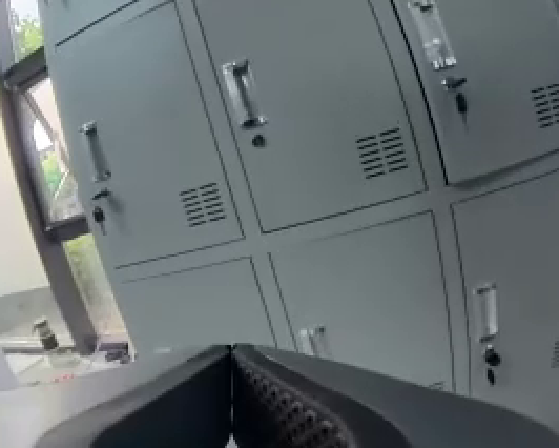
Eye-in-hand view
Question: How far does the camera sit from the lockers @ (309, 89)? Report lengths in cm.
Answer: 44.0

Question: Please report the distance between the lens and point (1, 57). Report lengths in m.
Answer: 1.242

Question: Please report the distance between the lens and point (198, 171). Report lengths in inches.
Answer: 19.1

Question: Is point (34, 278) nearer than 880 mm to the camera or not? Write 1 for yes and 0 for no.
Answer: 0

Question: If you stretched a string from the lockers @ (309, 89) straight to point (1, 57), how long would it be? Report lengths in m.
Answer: 1.939

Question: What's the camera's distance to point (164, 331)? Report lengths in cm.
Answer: 56.4

